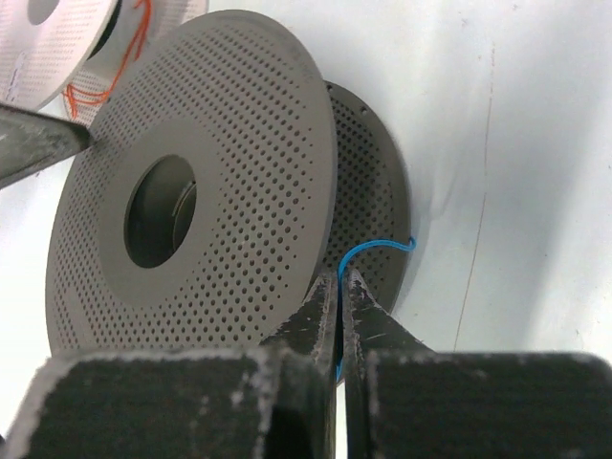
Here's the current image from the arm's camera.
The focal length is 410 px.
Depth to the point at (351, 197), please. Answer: 0.195 m
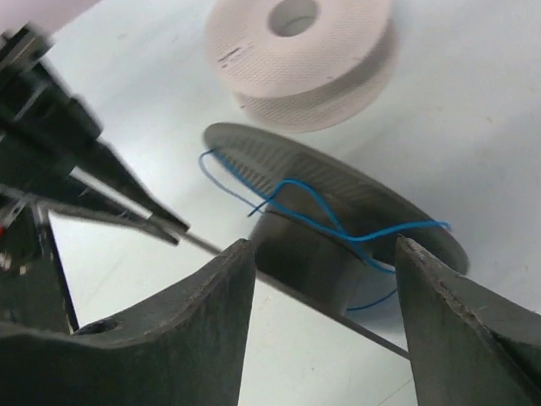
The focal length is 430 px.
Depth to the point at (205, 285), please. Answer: 0.100 m
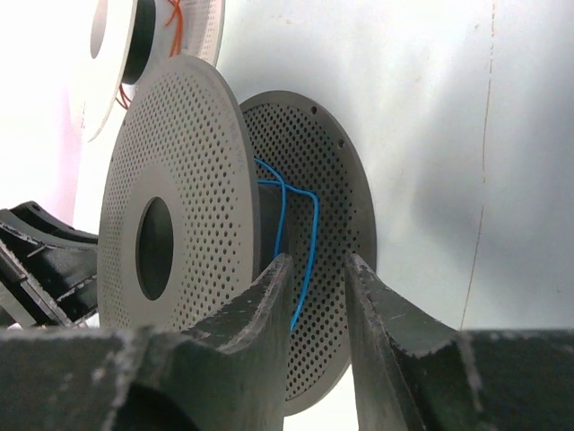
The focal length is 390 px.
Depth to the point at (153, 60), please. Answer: 0.340 m
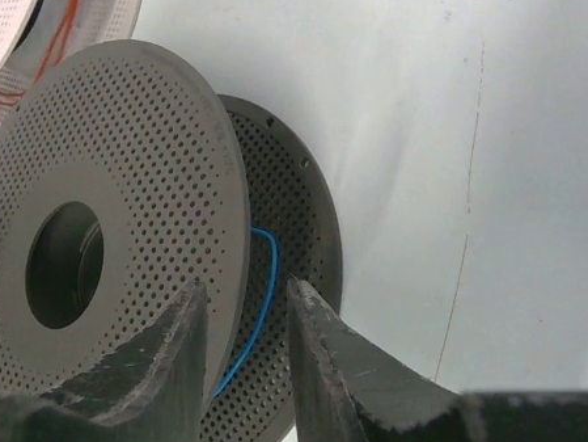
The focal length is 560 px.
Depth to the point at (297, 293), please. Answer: 0.132 m
